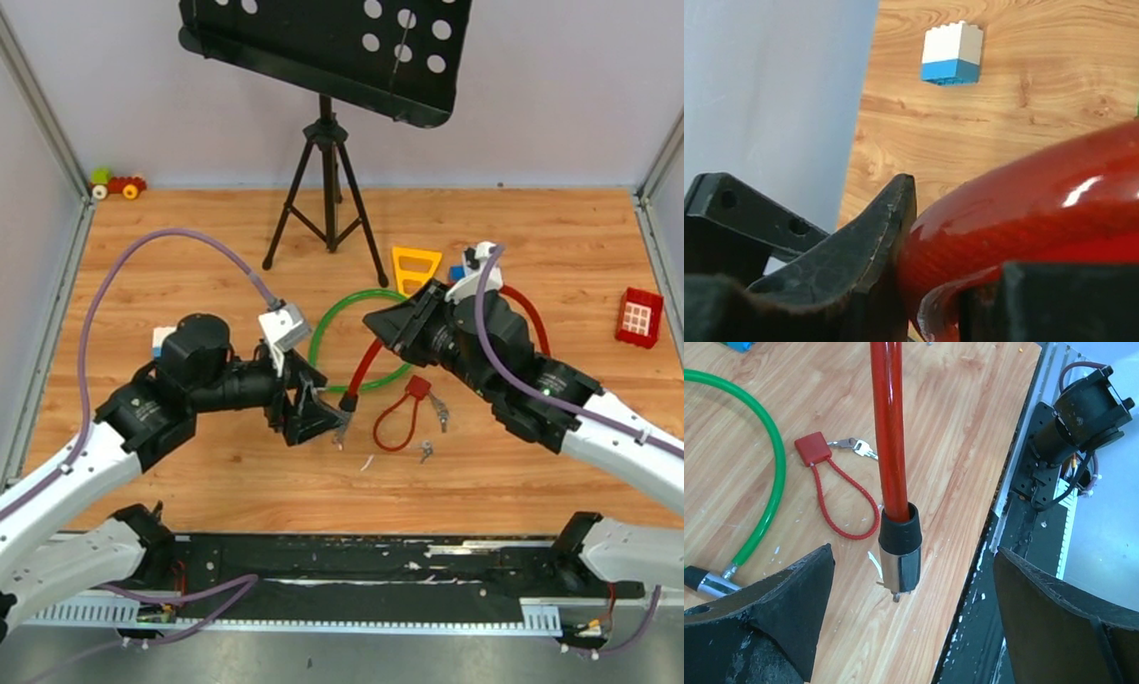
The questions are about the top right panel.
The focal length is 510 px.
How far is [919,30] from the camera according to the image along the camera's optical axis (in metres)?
0.640

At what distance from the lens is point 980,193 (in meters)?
0.080

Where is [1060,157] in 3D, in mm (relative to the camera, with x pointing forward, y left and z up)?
(71, -21, 2)

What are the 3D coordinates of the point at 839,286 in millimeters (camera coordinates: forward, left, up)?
(75, 10, -16)

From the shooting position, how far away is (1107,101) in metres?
0.405

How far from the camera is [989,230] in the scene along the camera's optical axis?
74 mm

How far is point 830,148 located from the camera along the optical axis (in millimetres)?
803

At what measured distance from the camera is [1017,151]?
0.481 metres

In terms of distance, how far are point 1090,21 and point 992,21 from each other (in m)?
0.129

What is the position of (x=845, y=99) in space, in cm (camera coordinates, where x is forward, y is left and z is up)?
(80.0, 10.2, 11.2)

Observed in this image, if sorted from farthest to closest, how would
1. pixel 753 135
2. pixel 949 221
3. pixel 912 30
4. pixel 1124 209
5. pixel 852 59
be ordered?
pixel 852 59, pixel 753 135, pixel 912 30, pixel 949 221, pixel 1124 209

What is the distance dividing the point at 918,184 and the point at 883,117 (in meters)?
0.128

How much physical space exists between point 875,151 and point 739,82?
0.211 metres

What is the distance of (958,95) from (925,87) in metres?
0.066

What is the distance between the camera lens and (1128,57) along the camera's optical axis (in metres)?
0.391

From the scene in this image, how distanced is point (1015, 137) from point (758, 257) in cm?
30.5

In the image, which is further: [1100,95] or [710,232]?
[1100,95]

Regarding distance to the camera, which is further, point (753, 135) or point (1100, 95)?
point (753, 135)

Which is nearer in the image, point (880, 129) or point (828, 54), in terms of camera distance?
point (880, 129)

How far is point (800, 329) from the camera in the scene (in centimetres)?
4.8

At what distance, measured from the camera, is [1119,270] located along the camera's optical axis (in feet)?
0.112

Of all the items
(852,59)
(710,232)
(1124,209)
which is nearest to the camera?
(1124,209)

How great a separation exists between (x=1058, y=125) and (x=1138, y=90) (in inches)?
3.15
